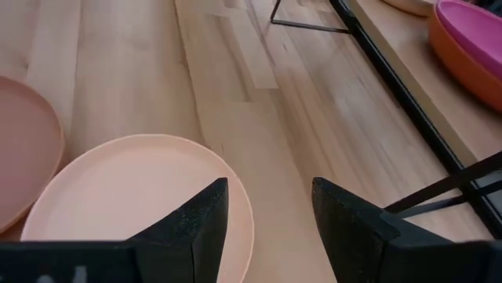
How big is the gap between the gripper tips and the orange plate at pixel (x=463, y=67)? A rough figure will do. -> 10 inches
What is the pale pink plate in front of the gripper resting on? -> The pale pink plate is resting on a wooden surface.
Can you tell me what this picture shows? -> A black gripper is held over a wooden surface with pinkish plates on the left, a black metal rack on the right, and brightly coloured dishes in the upper right corner.
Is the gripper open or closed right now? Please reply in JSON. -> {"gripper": "open"}
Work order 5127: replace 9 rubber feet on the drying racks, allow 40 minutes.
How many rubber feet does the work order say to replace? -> The work order says to replace 9 rubber feet.
